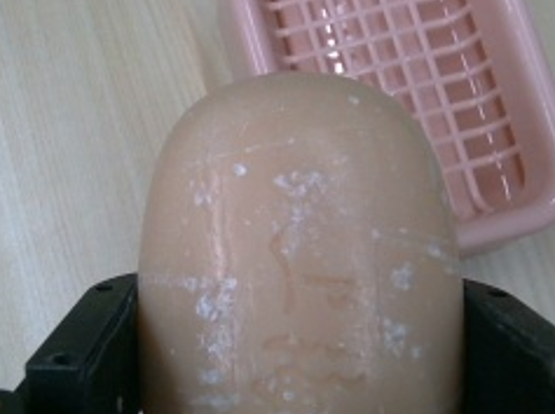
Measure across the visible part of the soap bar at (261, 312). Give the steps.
Physical size ~ 5.0 cm
Edges: (139, 312), (462, 312)
Size in pixels = 462 - 139 = 323 px
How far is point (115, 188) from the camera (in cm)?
17.7
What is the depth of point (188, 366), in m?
0.073
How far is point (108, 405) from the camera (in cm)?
7.1
